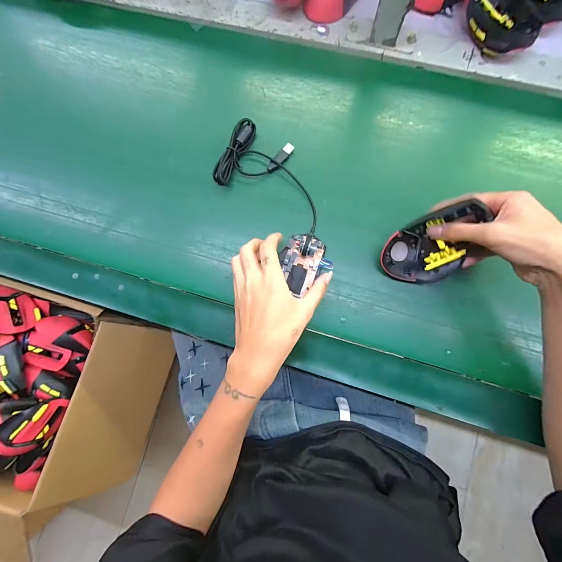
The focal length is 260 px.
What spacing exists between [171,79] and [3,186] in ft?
0.958

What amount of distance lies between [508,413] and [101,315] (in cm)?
64.3

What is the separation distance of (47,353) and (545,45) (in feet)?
3.035

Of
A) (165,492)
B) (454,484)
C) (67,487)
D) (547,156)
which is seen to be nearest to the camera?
(165,492)

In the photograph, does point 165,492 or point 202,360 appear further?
point 202,360

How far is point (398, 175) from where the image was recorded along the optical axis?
37.2 cm

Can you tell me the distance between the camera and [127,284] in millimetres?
363

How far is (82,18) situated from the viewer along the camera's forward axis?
1.561ft

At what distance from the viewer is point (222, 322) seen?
34.2 centimetres

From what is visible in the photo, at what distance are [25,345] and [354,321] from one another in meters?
0.571

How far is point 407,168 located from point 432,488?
0.410 m

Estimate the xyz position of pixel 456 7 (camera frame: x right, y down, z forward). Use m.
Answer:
(0.252, -0.393, 0.380)

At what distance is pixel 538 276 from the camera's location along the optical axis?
25.8cm

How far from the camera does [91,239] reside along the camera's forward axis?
373mm

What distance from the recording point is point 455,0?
0.383m

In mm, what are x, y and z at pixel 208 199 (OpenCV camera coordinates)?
(-100, -112, 366)

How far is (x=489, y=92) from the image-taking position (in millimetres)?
367

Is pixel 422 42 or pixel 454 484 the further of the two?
pixel 454 484

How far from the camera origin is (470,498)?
0.955 meters

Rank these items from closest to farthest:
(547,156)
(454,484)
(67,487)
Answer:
(547,156) → (67,487) → (454,484)

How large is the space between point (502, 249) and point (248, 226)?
29.0 cm

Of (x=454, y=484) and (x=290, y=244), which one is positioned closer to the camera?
(x=290, y=244)

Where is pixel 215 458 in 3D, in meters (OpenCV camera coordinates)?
(-0.069, 0.185, 0.276)
